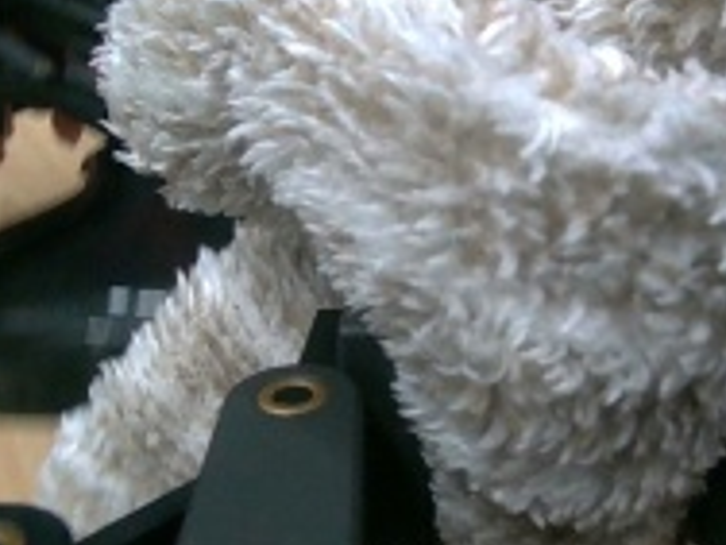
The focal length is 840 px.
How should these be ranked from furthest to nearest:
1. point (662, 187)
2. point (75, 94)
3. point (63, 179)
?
point (63, 179)
point (75, 94)
point (662, 187)

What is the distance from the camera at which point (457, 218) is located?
6.5 cm

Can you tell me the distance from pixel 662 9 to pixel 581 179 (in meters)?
0.018

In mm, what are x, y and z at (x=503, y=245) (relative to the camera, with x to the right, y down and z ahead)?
(11, -2, 63)

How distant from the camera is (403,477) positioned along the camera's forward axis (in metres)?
0.080

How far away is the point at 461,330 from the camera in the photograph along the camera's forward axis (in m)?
0.067

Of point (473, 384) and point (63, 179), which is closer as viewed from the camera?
point (473, 384)

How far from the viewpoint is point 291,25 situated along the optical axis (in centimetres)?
7.1

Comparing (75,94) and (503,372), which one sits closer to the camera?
(503,372)

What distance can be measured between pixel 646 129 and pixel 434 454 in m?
0.034

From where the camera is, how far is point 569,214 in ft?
0.198

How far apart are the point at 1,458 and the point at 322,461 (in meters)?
0.359

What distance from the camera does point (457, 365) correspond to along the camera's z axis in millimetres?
68

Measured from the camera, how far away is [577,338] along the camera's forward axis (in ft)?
0.207

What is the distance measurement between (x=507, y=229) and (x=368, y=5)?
0.022 metres

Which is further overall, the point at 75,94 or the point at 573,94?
the point at 75,94

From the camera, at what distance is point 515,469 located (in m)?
0.069

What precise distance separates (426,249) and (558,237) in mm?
11

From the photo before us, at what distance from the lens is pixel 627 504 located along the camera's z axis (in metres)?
0.070

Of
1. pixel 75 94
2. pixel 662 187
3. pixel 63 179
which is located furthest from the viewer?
pixel 63 179

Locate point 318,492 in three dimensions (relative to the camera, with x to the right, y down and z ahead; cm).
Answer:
(-0.3, 1.6, 6.3)

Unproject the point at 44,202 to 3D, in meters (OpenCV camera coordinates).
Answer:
(-0.188, -0.042, 0.523)
